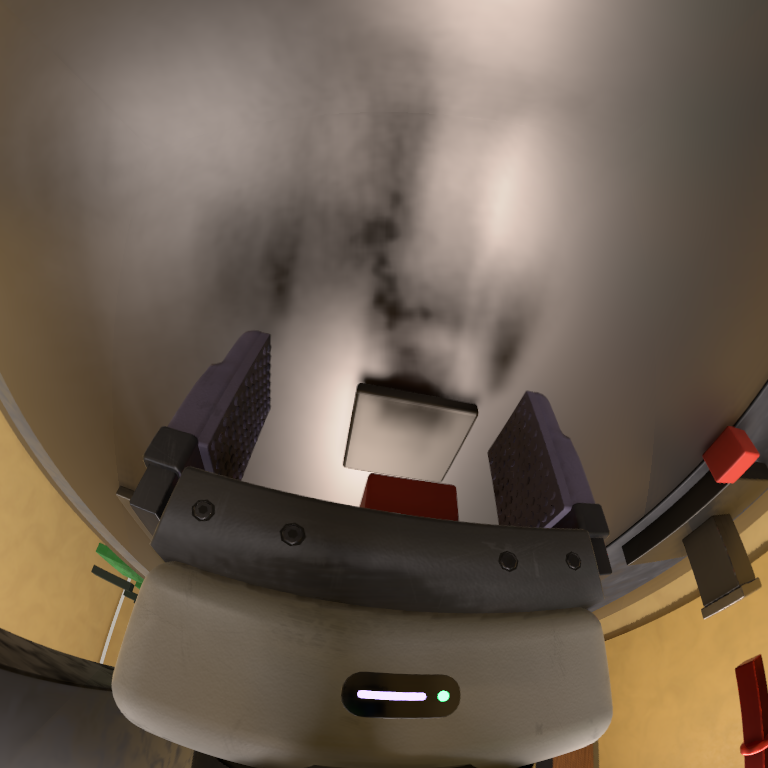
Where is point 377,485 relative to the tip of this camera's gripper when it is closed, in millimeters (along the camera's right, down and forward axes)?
(-6, 34, 1)

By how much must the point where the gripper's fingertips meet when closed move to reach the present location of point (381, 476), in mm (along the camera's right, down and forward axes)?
(-4, 31, 5)

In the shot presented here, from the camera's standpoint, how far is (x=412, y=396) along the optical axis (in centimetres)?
16.1

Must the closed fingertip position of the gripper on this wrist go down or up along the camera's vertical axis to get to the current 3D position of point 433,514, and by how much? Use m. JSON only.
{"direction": "down", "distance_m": 0.044}

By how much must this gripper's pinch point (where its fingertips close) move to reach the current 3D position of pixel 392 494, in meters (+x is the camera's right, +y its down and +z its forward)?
(0.000, 0.037, 0.000)

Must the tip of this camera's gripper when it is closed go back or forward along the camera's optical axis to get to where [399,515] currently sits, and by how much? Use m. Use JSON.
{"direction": "back", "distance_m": 0.065}

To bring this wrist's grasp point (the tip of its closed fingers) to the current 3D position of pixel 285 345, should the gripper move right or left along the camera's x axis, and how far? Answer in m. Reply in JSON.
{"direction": "left", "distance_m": 0.048}

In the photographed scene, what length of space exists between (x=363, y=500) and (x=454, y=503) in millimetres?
37

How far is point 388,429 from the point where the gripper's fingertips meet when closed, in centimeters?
4.3

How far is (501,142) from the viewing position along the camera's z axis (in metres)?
0.093

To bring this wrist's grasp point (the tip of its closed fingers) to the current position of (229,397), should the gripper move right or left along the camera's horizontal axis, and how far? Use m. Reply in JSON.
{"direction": "left", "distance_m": 0.046}

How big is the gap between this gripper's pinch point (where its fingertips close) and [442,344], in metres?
0.036

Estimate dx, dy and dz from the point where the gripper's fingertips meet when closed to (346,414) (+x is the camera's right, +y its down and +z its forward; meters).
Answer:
(-0.023, 0.009, 0.046)

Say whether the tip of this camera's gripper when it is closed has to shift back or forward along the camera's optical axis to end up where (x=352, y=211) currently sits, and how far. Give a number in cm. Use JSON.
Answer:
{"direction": "back", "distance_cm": 1.8}

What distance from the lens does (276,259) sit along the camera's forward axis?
126 millimetres

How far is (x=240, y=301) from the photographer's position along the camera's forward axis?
5.45 inches

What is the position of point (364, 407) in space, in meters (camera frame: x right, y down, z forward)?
(-0.009, 0.011, 0.162)

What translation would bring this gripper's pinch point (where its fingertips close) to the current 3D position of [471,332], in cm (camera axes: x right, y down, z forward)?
(3.4, -2.8, 1.1)

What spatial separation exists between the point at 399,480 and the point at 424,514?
0.018 m

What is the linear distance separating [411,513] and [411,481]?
1.5 centimetres
